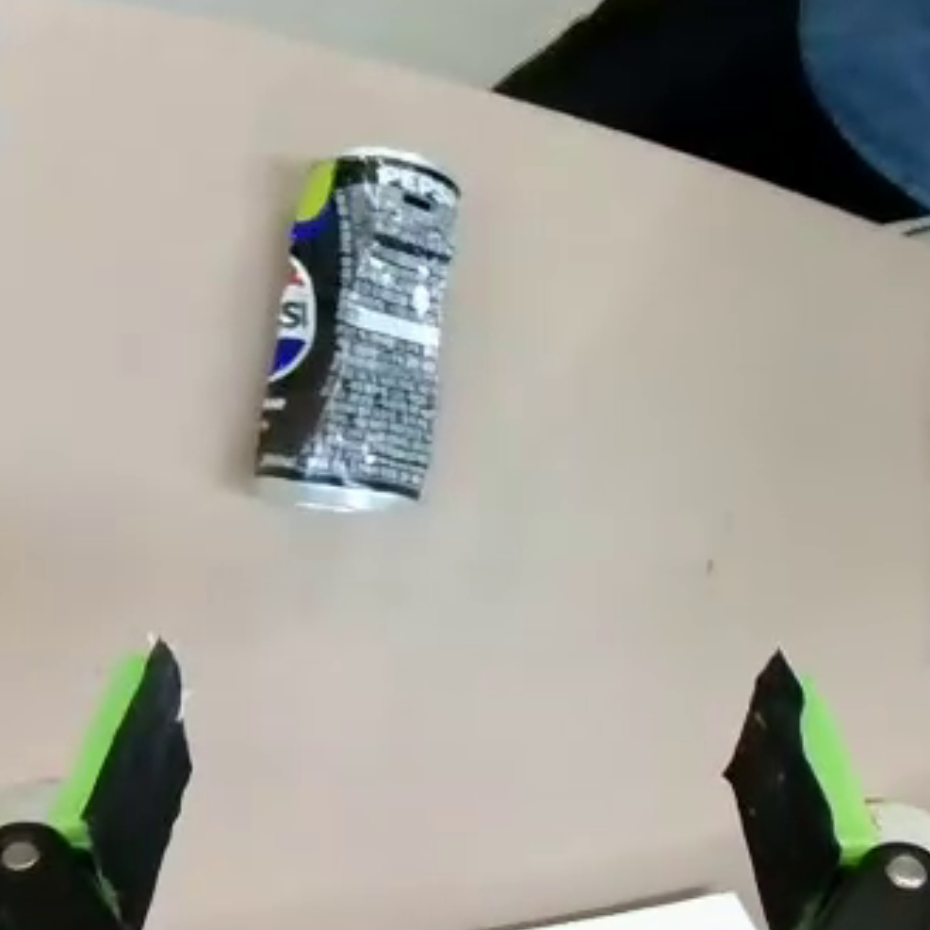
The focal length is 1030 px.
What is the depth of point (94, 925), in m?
0.091
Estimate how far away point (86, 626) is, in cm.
32.8
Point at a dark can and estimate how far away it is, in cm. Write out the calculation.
Position in the image: (363, 329)
Edges: (336, 508), (381, 149)
Span in pixels = √((381 - 336)² + (508 - 149)²) = 362 px
Real span ≈ 11.2 cm
Depth = focal length · real span / span in pixels = 1030 · 11.2 / 362 = 31.9 cm
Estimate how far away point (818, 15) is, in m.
0.529
